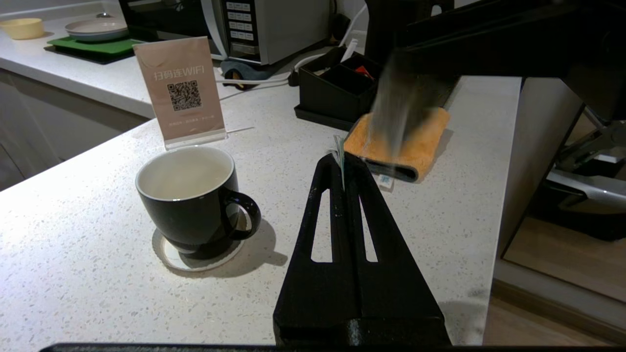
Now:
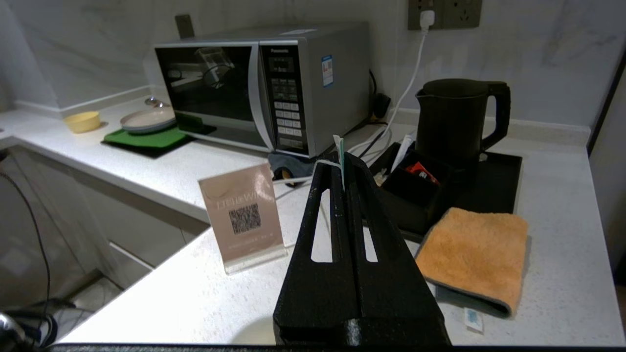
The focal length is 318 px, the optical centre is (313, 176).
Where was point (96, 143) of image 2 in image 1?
[39, 48]
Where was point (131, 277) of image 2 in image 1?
hidden
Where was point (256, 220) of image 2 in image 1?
[195, 98]
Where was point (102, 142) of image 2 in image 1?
[46, 47]
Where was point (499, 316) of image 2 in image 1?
[408, 180]
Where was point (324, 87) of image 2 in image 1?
out of view
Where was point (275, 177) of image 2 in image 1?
[225, 80]
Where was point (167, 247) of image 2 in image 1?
hidden
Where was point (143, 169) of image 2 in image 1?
[90, 72]
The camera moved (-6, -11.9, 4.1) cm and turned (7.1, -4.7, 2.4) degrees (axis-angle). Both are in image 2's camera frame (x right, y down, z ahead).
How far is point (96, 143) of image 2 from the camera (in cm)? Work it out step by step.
In image 1: (39, 48)
Lens distortion: small
Corrected for the turn = (39, 48) rotated by (-7.1, 4.7, -2.4) degrees = (87, 108)
Disparity in y = 108 - 143 = -35 px
Pixels from centre = 108 - 176 = -68 px
Depth = (focal length * move down - pixels from centre * move ahead) / disparity = (318 * (-11.9) - (-68) * 4.1) / (-35) = (-3784.2 - (-278.8)) / (-35) = -3505.4 / (-35) = 100.2 cm
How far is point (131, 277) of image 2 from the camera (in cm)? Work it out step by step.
In image 1: hidden, so can't triangulate
Depth by eye: about 127.3 cm
